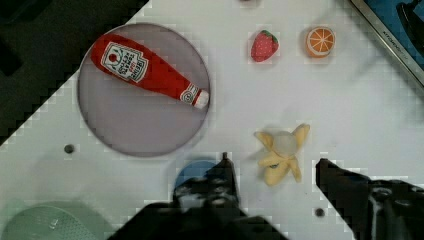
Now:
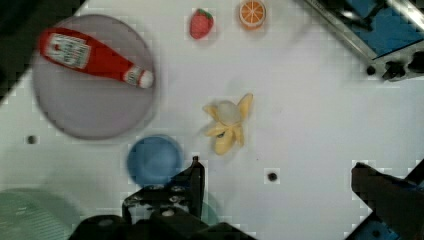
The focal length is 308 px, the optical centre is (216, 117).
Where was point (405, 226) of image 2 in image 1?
on the gripper
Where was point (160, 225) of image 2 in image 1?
on the gripper
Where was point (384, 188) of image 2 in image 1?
on the gripper
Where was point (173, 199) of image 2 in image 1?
on the gripper
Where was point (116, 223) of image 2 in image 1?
on the gripper
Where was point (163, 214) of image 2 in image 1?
on the gripper
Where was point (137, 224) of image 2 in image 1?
on the gripper
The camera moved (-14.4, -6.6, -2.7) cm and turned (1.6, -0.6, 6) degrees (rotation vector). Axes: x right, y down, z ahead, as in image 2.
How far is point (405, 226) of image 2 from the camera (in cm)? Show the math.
Match in image 1: it moves with the camera, so can't triangulate
Estimated depth ≈ 12.3 cm
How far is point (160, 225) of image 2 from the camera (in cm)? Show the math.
Match in image 1: it moves with the camera, so can't triangulate
Estimated depth ≈ 9.8 cm
